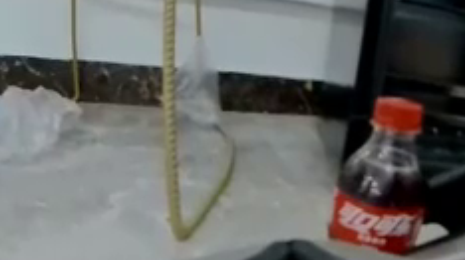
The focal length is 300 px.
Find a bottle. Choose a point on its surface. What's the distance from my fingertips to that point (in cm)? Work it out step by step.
Where the fingertips would meet: pixel (292, 232), depth ≈ 11.0 cm
Bottle: pixel (378, 211), depth ≈ 16.1 cm
Forward = object depth - fingertip depth = 16.1 - 11.0 = 5.1 cm
Right of the fingertips ≈ 5.3 cm
Down from the fingertips ≈ 1.4 cm
Straight-line distance = √(forward² + right² + down²) = √(5.1² + 5.3² + 1.4²) = 7.5 cm
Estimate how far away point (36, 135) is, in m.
0.320
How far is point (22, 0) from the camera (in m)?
0.543
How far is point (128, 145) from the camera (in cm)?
43.0
